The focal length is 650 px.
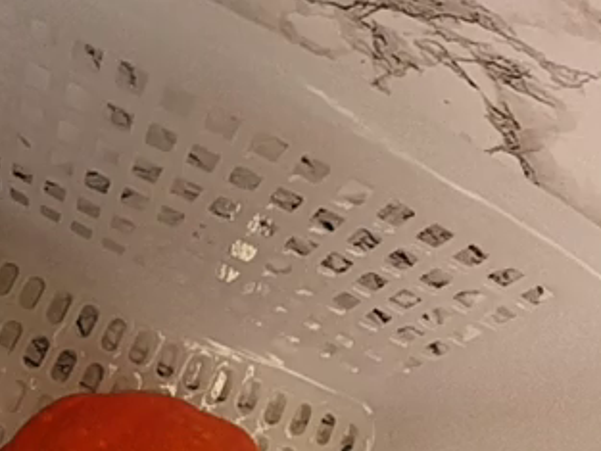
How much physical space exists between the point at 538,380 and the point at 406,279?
0.048m

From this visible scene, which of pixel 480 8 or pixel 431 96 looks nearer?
pixel 431 96

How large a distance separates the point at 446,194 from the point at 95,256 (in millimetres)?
109

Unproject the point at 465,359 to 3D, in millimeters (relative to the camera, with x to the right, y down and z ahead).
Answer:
(47, 38, 177)

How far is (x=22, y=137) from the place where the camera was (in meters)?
0.152

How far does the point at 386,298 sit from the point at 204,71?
78 millimetres

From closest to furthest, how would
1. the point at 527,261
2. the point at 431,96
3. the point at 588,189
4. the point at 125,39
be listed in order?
the point at 125,39 → the point at 527,261 → the point at 431,96 → the point at 588,189

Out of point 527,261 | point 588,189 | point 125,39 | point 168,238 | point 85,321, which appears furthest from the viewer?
point 588,189

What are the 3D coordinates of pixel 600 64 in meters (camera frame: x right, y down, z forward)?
(0.159, -0.080, 0.310)

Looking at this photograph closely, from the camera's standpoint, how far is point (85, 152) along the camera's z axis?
150mm

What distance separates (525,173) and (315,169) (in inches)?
6.59

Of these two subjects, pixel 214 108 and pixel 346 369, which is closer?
pixel 214 108

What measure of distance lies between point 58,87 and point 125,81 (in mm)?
18

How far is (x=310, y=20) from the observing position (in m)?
0.253

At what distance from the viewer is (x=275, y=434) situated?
205 mm

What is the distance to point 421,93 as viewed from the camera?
0.862ft

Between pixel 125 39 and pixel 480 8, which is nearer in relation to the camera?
pixel 125 39

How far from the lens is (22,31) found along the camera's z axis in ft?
0.402

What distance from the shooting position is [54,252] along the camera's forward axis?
0.625 feet

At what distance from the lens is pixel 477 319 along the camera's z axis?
0.162m

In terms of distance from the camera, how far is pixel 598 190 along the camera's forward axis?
11.30 inches

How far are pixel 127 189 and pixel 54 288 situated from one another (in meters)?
0.057

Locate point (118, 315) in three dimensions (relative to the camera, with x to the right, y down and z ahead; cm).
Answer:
(-5.7, 2.9, 19.8)
